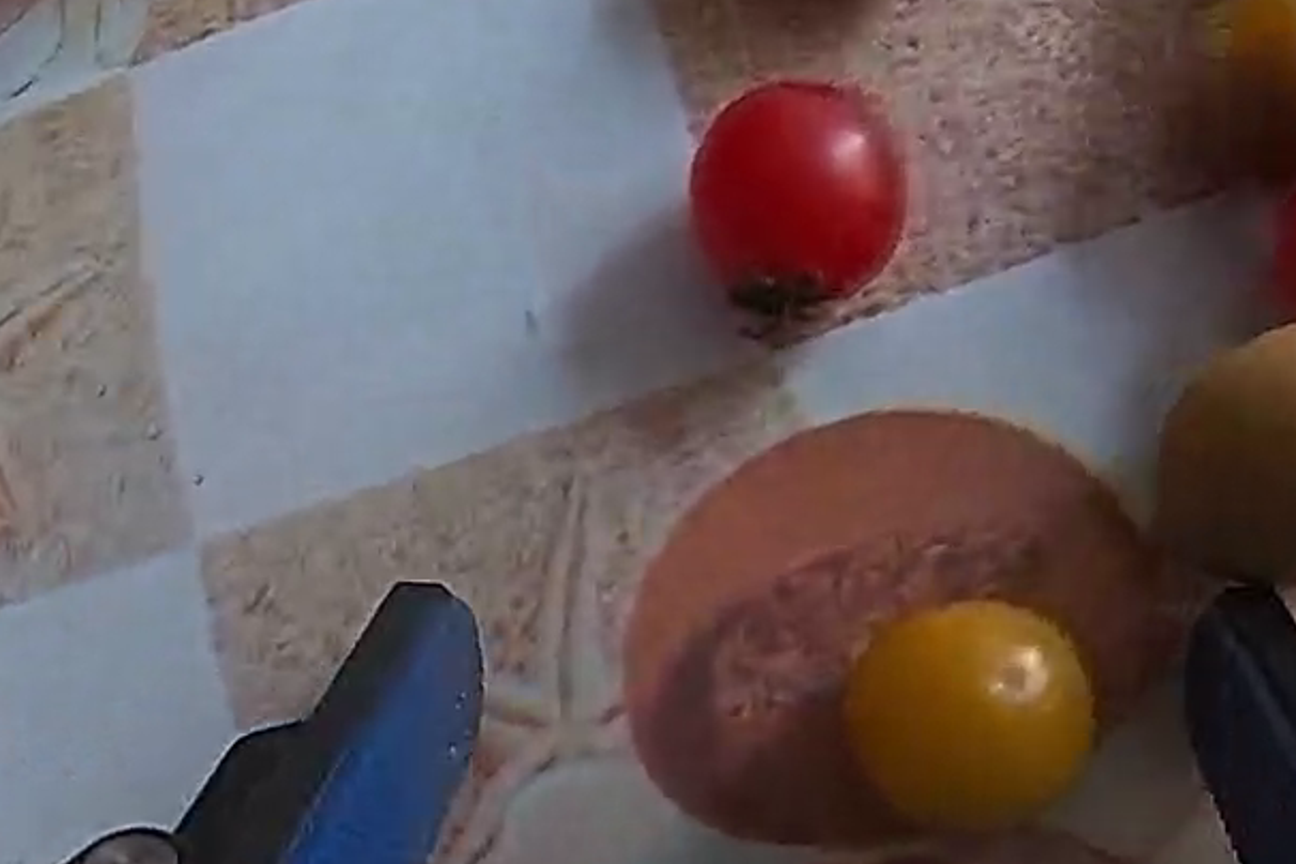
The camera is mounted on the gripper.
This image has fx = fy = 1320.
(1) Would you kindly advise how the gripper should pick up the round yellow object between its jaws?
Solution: Close the jaws slowly and grip it gently around its sides, so that it isn't squashed and doesn't roll away.
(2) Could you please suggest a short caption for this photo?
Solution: Gripper above a patterned tabletop with small produce
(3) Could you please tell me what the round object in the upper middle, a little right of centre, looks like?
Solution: A red cherry tomato
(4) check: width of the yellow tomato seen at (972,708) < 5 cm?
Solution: yes
